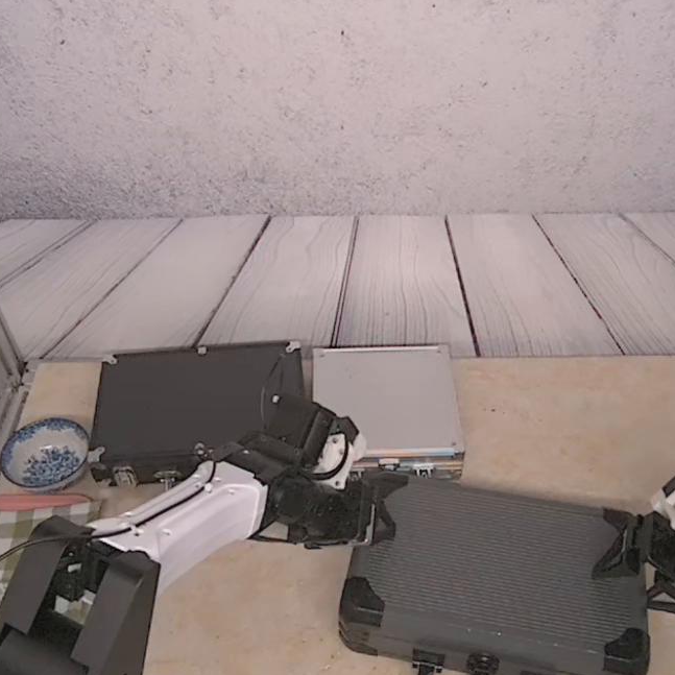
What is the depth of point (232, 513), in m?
0.647
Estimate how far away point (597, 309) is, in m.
1.206
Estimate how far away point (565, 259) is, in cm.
114.2
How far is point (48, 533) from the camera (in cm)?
53.3
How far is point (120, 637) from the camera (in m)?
0.505
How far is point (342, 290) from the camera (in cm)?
117.3
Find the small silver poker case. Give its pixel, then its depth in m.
(407, 400), 1.109 m
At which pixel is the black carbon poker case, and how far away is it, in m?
(162, 407), 1.117 m
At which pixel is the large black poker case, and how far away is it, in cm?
(498, 602), 86.7 cm
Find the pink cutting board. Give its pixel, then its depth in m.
(30, 500), 1.059 m
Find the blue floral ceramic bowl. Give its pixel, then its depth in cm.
(48, 454), 110.4 cm
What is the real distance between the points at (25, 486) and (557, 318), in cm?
81.1
